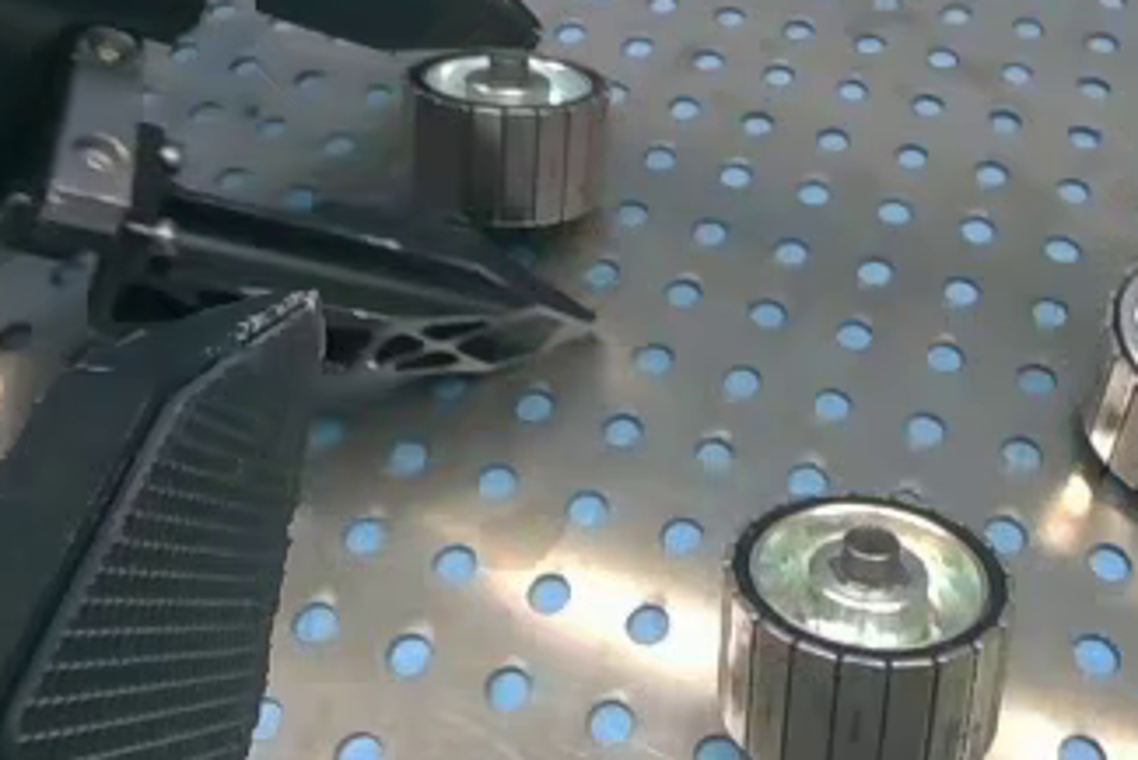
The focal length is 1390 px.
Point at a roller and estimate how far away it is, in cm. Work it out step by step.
Pixel: (859, 646)
Opposite edges: (723, 641), (1003, 659)
Apparent size = √((1003 − 723)² + (659 − 641)²) = 281 px
Real size ≈ 3.7 cm
Distance = focal length × real size ÷ apparent size = 1390 × 3.7 ÷ 281 = 18.3 cm
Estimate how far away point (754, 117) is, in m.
0.294
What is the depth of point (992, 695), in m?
0.184
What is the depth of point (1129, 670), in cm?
20.4
